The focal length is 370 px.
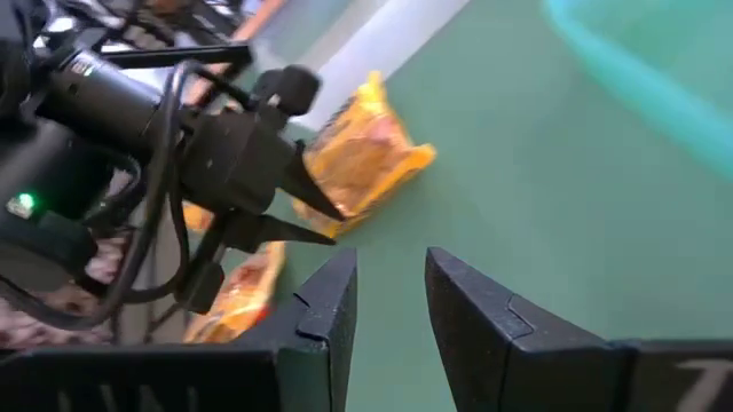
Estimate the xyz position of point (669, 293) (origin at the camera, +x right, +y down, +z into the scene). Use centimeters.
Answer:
(16.3, 4.7, 19.8)

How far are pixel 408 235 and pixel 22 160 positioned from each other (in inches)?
9.73

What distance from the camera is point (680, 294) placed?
19.5 centimetres

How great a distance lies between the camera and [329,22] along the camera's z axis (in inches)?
20.41

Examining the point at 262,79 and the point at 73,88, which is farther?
the point at 262,79

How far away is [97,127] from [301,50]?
14.93 inches

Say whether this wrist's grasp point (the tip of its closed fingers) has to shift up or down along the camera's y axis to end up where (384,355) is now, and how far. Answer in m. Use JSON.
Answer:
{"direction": "down", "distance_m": 0.098}

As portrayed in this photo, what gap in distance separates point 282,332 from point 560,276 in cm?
22.1

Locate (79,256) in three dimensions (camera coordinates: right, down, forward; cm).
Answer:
(-13.9, 2.5, 18.1)

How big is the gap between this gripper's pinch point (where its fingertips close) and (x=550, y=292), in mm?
168

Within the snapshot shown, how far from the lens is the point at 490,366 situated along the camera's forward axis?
0.067 meters

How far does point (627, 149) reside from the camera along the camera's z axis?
0.770 feet

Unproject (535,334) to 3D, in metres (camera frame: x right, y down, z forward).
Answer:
(0.028, 0.021, 0.061)

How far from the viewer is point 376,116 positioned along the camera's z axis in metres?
0.297

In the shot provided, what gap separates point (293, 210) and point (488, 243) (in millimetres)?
225

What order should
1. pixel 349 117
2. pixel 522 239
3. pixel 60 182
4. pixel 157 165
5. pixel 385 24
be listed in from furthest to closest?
1. pixel 385 24
2. pixel 349 117
3. pixel 522 239
4. pixel 157 165
5. pixel 60 182

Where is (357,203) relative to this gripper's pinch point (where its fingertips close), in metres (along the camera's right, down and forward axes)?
(-0.016, -0.021, 0.217)

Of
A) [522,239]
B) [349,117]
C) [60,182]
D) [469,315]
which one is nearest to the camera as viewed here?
[469,315]

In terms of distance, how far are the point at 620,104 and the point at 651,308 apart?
13.2 cm

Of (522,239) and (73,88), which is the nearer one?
(73,88)

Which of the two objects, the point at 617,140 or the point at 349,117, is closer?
the point at 617,140

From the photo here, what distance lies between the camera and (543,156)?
26.7 centimetres

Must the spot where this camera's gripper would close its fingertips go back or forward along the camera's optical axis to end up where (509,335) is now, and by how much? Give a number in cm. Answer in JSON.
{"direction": "back", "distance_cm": 4.8}

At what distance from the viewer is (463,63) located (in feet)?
1.132

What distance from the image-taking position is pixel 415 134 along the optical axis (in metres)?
0.351

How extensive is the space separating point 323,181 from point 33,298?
0.200 m

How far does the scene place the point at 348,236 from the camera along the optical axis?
359mm
